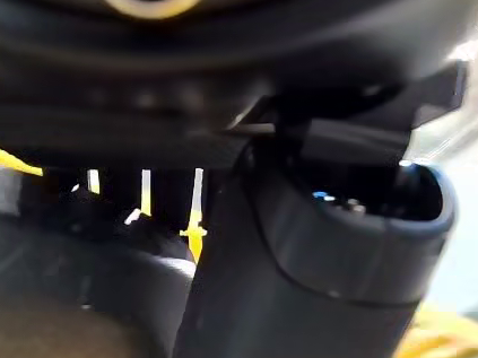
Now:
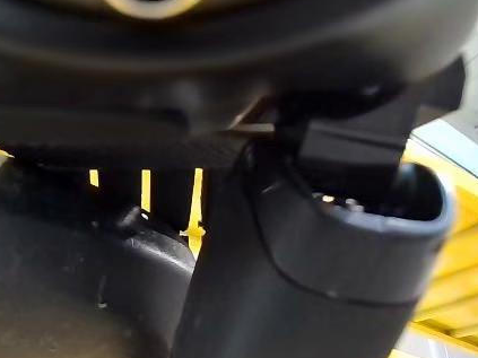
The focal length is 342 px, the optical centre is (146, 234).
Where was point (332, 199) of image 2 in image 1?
on the gripper
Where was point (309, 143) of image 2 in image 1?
on the gripper
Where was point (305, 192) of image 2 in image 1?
on the gripper
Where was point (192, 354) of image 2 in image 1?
on the gripper
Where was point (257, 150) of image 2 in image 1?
on the gripper
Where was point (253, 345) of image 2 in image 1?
on the gripper
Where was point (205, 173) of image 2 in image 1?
on the gripper
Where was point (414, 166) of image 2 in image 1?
on the gripper
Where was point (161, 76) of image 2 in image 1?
on the gripper
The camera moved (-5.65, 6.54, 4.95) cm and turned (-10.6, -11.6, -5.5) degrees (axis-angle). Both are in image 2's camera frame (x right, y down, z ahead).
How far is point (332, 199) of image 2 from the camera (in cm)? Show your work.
Match in image 1: it moves with the camera, so can't triangulate
Depth by eye ≈ 5.7 cm
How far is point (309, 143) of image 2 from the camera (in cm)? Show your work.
Match in image 1: it moves with the camera, so can't triangulate
Depth by eye ≈ 5.6 cm
